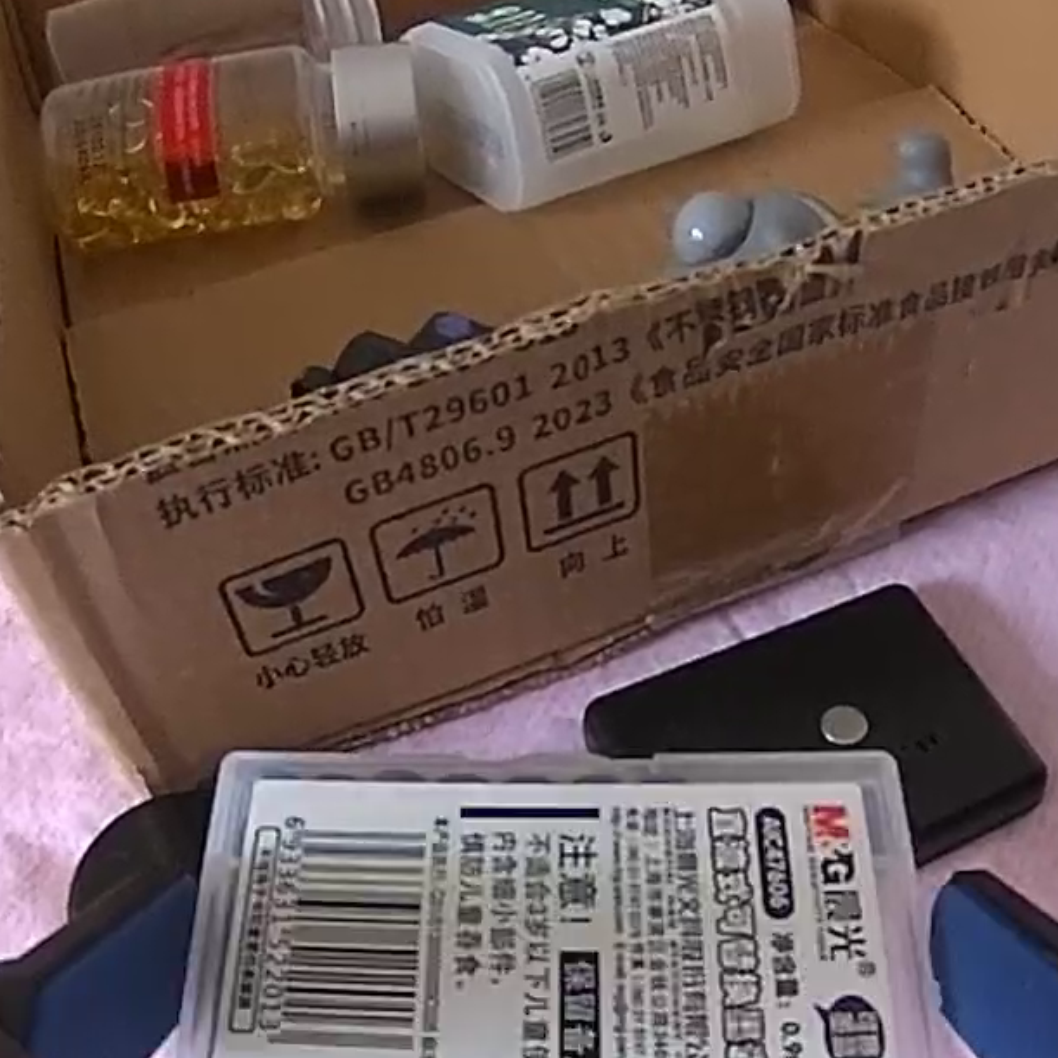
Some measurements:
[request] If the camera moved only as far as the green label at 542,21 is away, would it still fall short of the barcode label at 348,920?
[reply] No
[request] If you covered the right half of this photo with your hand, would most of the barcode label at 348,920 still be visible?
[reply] Yes
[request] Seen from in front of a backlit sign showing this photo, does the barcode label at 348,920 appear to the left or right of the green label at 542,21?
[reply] Left
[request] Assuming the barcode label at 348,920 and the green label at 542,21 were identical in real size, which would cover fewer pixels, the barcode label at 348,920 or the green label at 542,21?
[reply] The green label
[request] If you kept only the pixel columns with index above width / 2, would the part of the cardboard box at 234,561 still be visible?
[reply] No
